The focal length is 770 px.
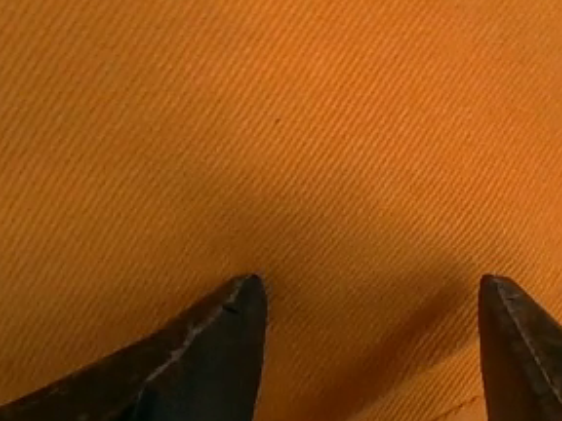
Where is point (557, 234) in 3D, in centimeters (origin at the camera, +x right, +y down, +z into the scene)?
(6.0, 0.5, 16.1)

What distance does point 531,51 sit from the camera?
0.144m

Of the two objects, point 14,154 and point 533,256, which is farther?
point 533,256

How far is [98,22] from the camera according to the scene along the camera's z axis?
0.127 metres

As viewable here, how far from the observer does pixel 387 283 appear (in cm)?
15.5

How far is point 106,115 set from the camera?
132mm

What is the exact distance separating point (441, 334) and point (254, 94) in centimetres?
6.9

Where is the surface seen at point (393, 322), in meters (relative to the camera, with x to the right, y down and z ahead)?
(0.024, 0.024, 0.160)

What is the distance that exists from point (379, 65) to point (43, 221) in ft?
0.211

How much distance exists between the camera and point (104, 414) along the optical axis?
8.5 cm

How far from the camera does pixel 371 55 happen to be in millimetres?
137

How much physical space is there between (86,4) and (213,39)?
2.0 centimetres

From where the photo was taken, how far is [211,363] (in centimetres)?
11.6

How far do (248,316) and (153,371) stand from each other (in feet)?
0.138

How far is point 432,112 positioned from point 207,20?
4.5cm

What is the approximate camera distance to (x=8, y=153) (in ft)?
0.432

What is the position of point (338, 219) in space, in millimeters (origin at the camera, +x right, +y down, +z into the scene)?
(11, 2, 146)

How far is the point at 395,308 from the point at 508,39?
5.9 cm

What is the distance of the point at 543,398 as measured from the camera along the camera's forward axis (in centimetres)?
8.3
